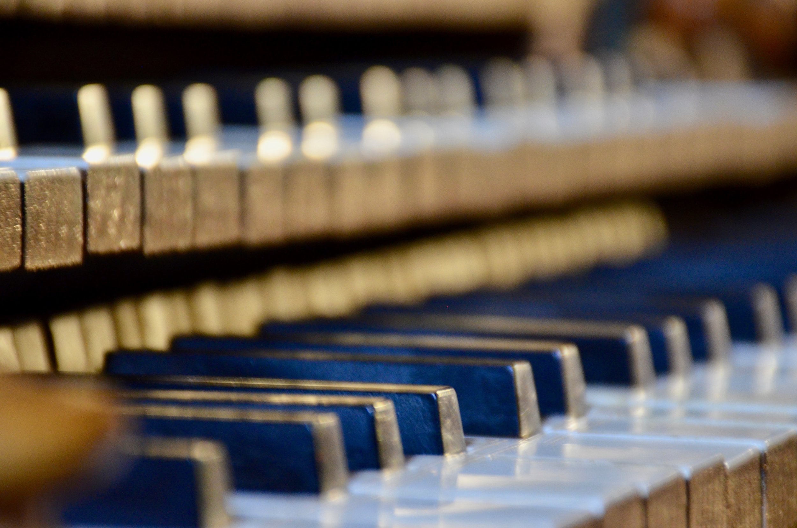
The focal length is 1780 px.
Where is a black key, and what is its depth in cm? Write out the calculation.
Pixel: (472, 379)
Opposite edges: (112, 353), (536, 398)
Span in pixels = √((536 − 112)² + (398 − 353)²) = 426 px
True span ≈ 7.0 cm
Depth = focal length × true span ÷ span in pixels = 1780 × 7.0 ÷ 426 = 29.2 cm
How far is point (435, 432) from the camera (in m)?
0.268
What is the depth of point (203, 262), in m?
0.367
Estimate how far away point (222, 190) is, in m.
0.312
